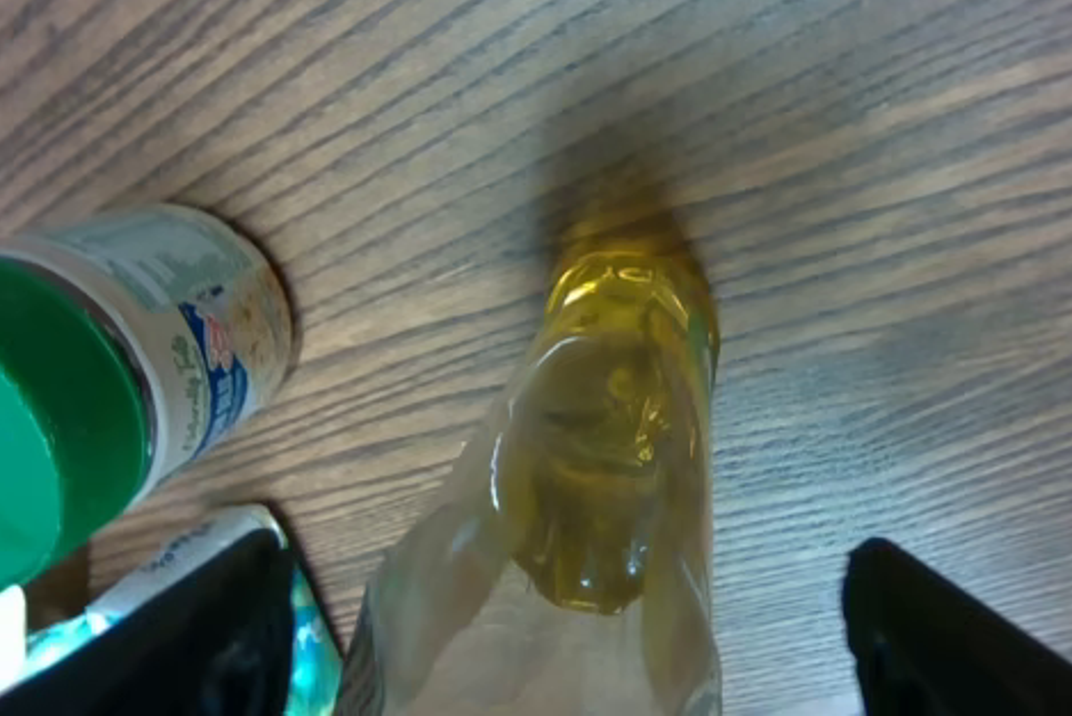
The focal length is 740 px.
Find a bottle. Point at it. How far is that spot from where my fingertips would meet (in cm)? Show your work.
Where the fingertips would meet: pixel (590, 571), depth: about 9.5 cm
Bottle: pixel (78, 346), depth: about 14.1 cm
Forward = object depth - fingertip depth = 14.1 - 9.5 = 4.6 cm
Right of the fingertips: about -9.9 cm
Down from the fingertips: about -2.6 cm
Straight-line distance = sqrt(forward^2 + right^2 + down^2) = sqrt(4.6^2 + (-9.9)^2 + (-2.6)^2) = 11.2 cm
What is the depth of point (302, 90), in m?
0.192
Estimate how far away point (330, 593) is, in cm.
24.3
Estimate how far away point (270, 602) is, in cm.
8.8
